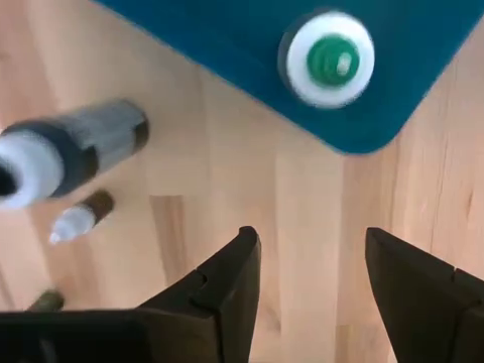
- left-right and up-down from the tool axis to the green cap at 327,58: right 3mm, up 56mm
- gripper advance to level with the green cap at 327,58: 9mm
